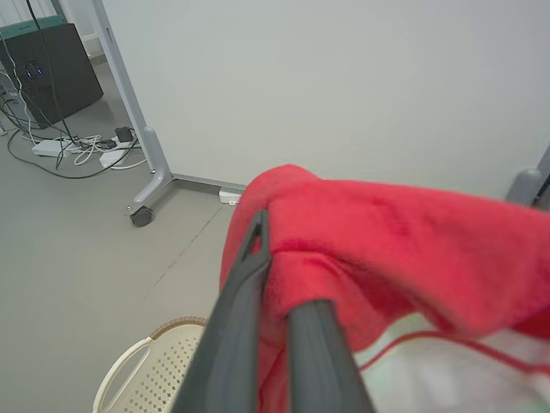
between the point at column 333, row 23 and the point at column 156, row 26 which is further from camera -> That's the point at column 156, row 26.
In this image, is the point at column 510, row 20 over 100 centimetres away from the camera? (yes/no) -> no
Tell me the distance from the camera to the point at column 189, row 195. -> Roughly 96.0 centimetres.
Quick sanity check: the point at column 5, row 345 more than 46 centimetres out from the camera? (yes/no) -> yes
